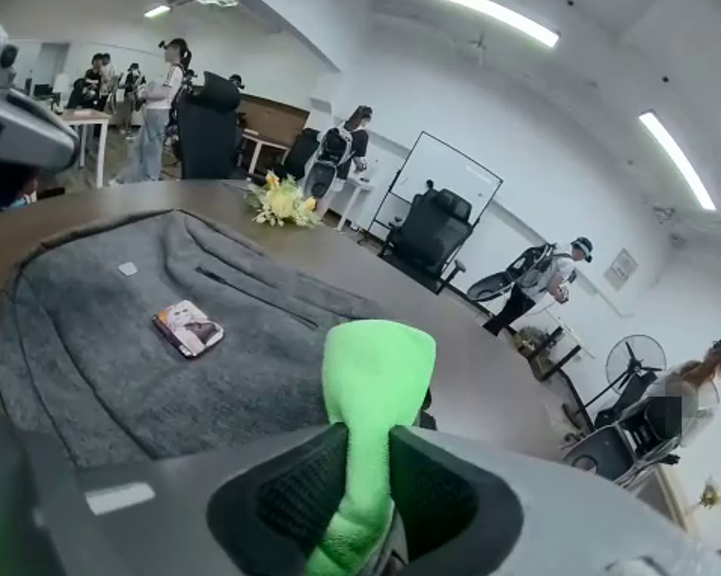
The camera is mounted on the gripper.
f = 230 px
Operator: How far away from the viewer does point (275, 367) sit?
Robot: 18 centimetres
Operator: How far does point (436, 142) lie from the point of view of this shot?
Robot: 256 centimetres
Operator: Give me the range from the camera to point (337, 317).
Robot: 26 centimetres
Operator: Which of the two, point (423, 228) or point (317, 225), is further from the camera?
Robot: point (423, 228)
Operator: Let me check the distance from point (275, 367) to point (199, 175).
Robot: 135 centimetres
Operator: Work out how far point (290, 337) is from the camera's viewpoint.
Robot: 21 centimetres
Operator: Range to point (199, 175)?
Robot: 104 centimetres
